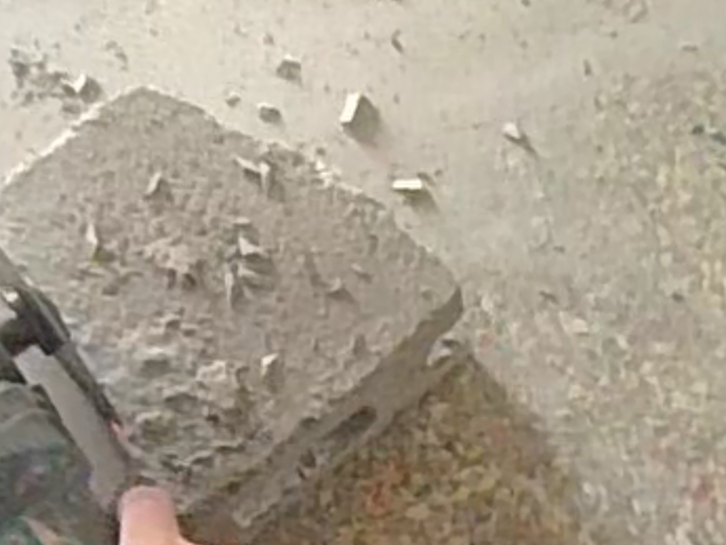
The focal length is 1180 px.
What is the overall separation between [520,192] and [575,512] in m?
0.178

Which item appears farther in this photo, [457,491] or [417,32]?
[417,32]

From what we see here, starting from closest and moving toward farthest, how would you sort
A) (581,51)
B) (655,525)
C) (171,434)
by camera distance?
(171,434)
(655,525)
(581,51)

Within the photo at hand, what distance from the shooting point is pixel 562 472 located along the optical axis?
1.925ft

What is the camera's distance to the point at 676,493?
1.901 ft

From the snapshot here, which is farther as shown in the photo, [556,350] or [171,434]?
[556,350]

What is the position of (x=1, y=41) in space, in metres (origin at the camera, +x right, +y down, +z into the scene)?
(-0.216, -0.138, 0.710)

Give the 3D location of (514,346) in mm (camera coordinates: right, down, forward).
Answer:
(79, 39, 616)

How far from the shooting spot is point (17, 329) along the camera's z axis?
436 millimetres

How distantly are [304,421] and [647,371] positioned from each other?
199 mm

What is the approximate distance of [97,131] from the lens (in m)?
0.569

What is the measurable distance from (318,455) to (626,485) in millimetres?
153

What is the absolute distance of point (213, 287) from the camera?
53.2 centimetres

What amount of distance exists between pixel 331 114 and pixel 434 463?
0.212m

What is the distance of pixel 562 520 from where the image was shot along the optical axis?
1.883 ft

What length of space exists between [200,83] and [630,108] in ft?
0.811

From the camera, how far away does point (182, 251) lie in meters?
0.539

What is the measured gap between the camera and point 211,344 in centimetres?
52.0

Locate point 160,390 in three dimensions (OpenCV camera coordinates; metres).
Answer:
(-0.087, 0.051, 0.511)

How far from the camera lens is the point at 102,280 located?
537 millimetres

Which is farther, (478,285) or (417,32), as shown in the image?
(417,32)

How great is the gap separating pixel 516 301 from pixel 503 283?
0.042 feet

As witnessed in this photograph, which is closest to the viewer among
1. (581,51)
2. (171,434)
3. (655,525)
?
(171,434)
